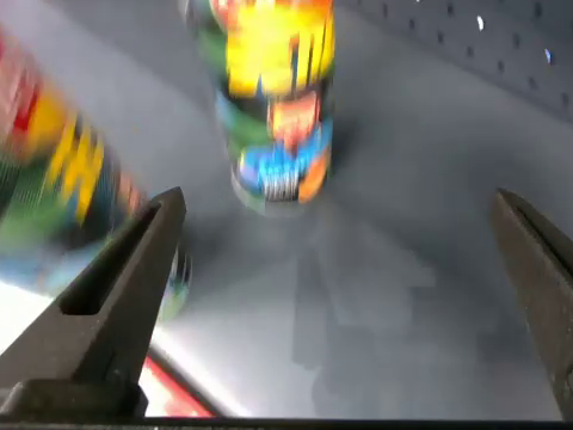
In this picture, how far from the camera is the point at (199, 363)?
Somewhere near 0.208 m.

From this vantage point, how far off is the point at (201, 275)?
The depth is 0.229 m.

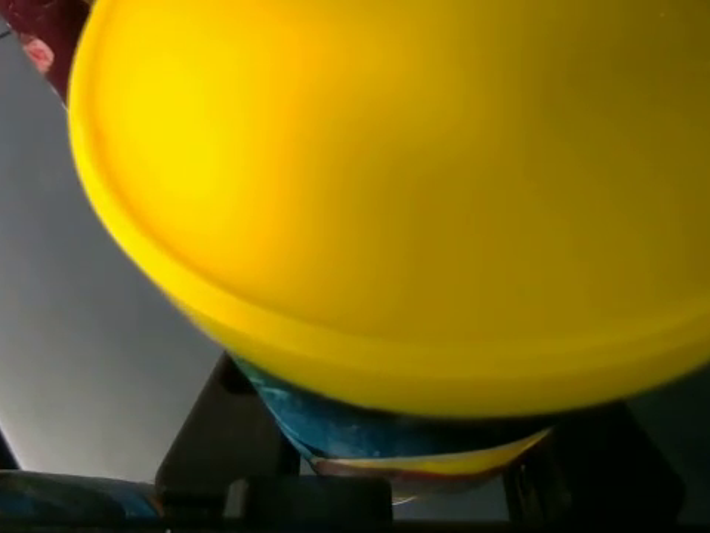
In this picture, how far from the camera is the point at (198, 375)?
Somewhere near 0.240 m.

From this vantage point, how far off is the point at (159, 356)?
The depth is 0.246 m.

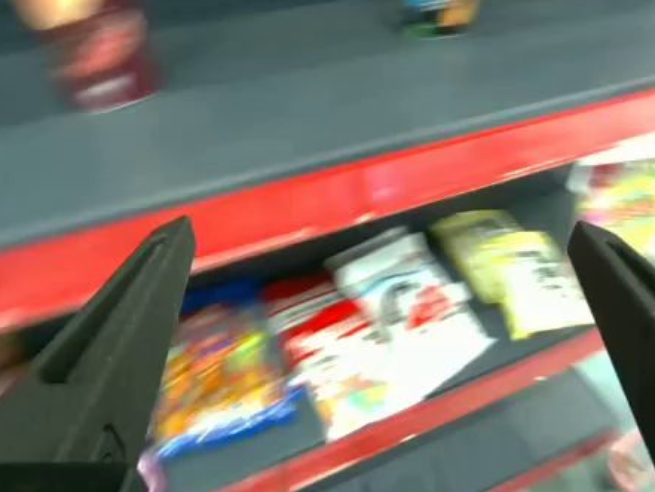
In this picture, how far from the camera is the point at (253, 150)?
Somewhere near 0.347 m.

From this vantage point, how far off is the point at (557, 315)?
The depth is 0.712 m.

